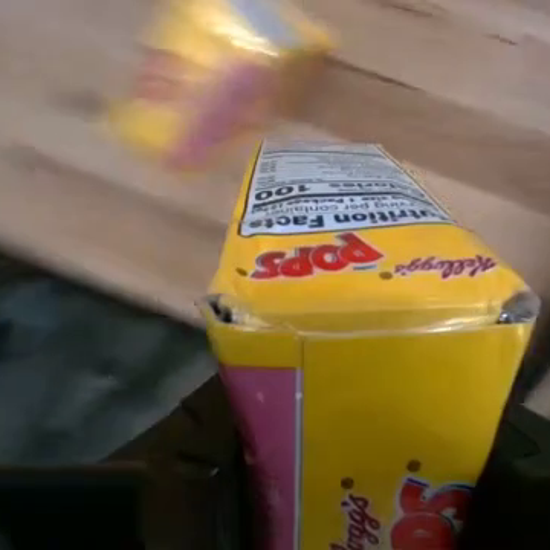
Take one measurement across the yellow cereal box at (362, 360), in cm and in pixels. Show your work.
Actual span ≈ 3.9 cm
Endpoints: (199, 304), (504, 410)
Span in the image = √((504 − 199)² + (410 − 304)²) = 323 px
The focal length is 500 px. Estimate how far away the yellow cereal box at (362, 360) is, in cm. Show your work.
Distance from the camera = focal length × actual span ÷ span in the image = 500 × 3.9 ÷ 323 = 6.0 cm
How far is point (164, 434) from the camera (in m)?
0.06
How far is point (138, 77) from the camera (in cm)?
33.0
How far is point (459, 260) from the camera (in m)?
0.07
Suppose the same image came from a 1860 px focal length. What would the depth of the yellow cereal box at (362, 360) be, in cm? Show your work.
Distance from the camera = focal length × actual span ÷ span in the image = 1860 × 3.9 ÷ 323 = 22.5 cm
